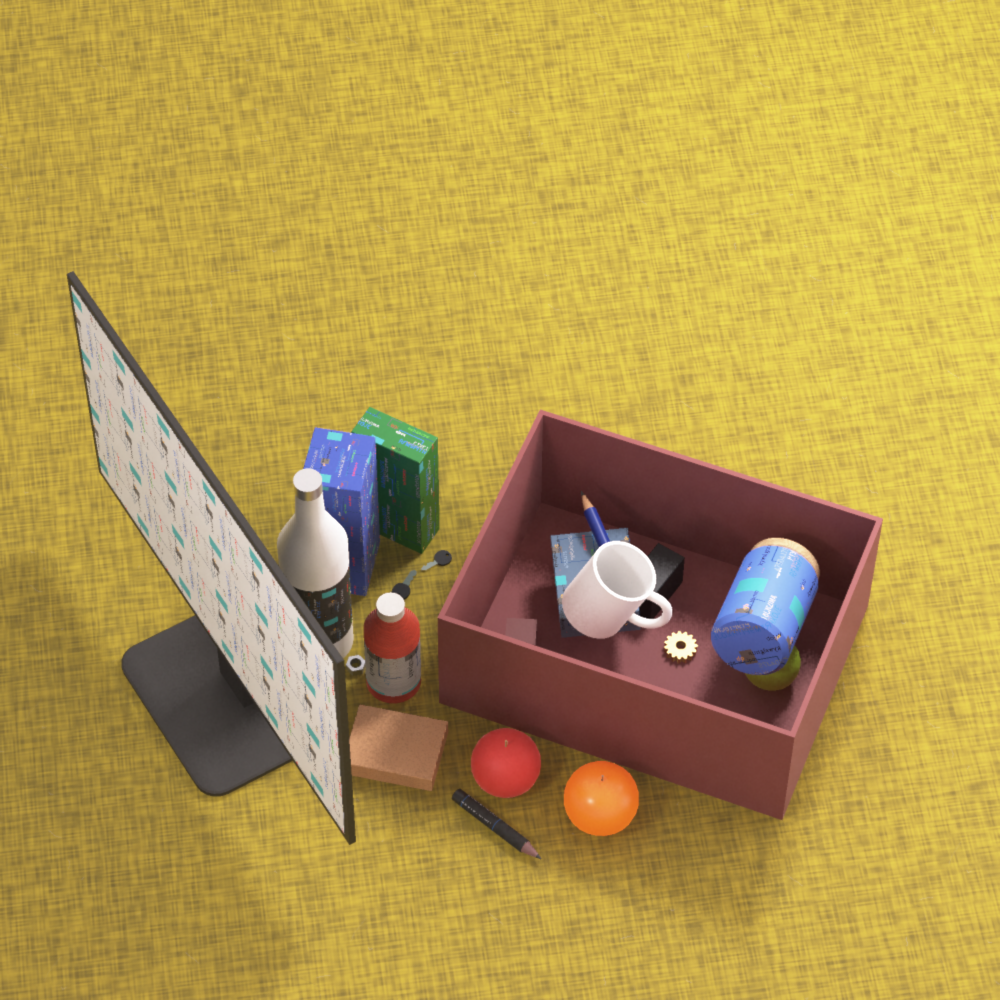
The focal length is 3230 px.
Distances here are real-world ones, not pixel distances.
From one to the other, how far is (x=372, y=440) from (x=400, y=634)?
0.716 feet

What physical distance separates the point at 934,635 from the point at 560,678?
46.6 centimetres

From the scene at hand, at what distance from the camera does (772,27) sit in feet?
13.694

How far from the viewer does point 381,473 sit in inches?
141.80

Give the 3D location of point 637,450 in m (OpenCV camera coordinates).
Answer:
(0.152, -0.055, 3.576)

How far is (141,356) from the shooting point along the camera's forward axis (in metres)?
3.855

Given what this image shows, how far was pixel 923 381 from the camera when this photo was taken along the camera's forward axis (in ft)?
12.588

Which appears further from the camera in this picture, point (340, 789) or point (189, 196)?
point (189, 196)

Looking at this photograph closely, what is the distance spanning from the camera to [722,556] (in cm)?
367.3

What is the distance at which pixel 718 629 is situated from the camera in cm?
347.0

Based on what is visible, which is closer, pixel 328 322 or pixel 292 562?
pixel 292 562

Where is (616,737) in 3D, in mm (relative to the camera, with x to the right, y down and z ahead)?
(126, 256, 3484)

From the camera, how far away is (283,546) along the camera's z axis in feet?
11.326

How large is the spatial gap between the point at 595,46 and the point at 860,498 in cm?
77.3

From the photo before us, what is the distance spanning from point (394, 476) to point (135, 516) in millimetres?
290

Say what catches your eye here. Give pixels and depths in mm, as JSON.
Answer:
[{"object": "key", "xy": [439, 560], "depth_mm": 3679}, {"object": "monitor", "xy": [248, 620], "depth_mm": 3312}]

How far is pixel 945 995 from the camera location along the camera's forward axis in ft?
11.038

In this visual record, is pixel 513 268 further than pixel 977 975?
Yes
